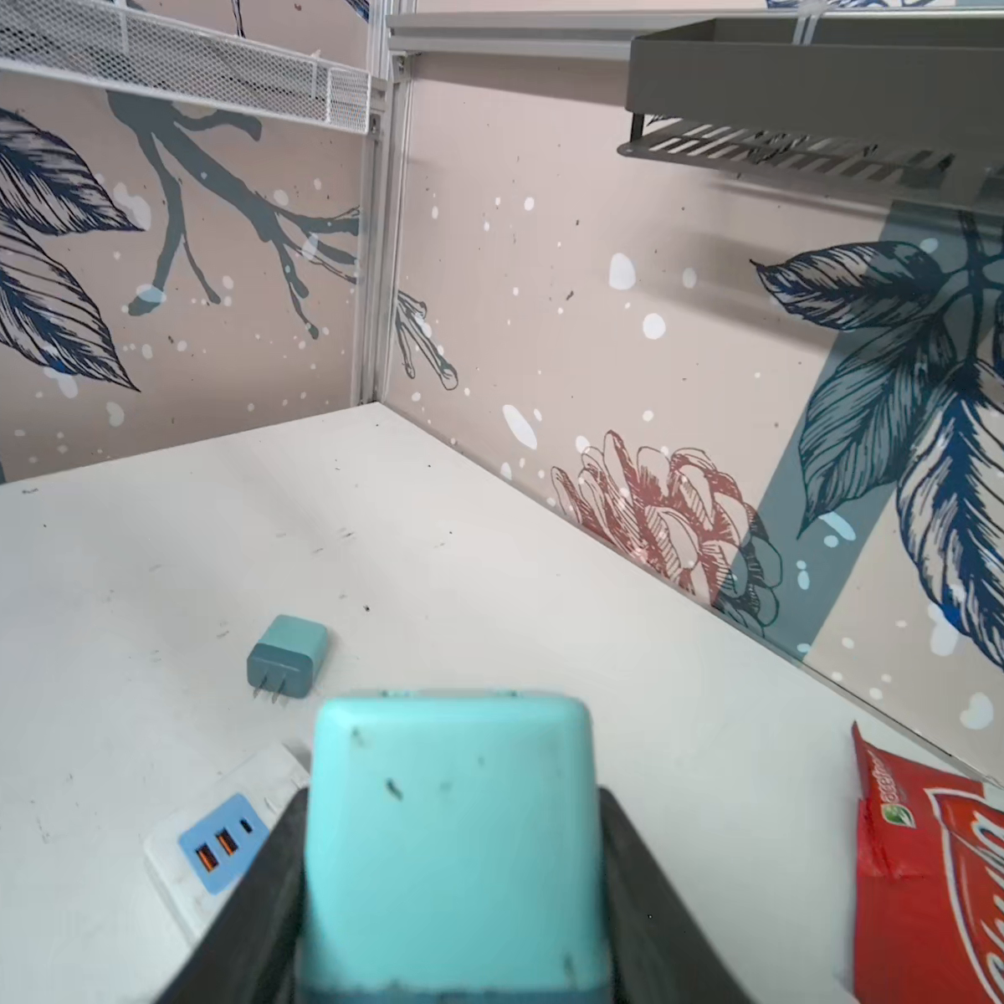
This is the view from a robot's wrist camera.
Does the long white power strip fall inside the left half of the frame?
Yes

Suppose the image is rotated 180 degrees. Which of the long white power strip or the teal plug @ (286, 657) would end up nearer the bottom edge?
The teal plug

